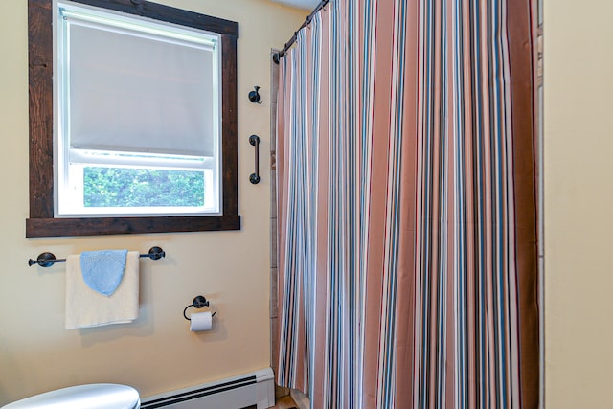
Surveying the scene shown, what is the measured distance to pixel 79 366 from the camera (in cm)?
143

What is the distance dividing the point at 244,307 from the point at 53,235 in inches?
38.8

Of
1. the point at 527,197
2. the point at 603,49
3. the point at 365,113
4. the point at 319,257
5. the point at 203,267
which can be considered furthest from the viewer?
the point at 203,267

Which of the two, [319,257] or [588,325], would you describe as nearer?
[588,325]

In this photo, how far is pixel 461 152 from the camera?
2.36 ft

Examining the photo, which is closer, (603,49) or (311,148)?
(603,49)

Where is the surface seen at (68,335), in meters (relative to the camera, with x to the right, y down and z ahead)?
(-1.10, 0.61, 1.41)

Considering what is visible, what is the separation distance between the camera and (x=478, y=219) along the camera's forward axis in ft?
2.27

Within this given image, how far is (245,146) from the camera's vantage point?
1.74m

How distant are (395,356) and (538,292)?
407mm

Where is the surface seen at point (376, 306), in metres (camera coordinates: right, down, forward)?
(0.22, 0.32, 0.95)

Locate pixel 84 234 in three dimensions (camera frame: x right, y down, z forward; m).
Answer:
(-1.03, 0.14, 1.42)

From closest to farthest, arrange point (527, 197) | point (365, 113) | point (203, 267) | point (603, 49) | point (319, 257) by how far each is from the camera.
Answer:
point (603, 49) → point (527, 197) → point (365, 113) → point (319, 257) → point (203, 267)

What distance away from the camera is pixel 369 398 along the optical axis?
38.1 inches

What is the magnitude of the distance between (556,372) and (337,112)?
1035 millimetres

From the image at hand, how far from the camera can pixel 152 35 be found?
1.56 m

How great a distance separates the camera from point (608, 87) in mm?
326

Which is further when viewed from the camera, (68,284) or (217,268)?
(217,268)

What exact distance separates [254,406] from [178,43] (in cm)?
203

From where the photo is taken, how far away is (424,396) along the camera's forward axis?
32.7 inches

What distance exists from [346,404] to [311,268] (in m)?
0.55

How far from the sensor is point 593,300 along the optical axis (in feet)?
1.11

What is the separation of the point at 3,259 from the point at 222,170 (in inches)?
39.8
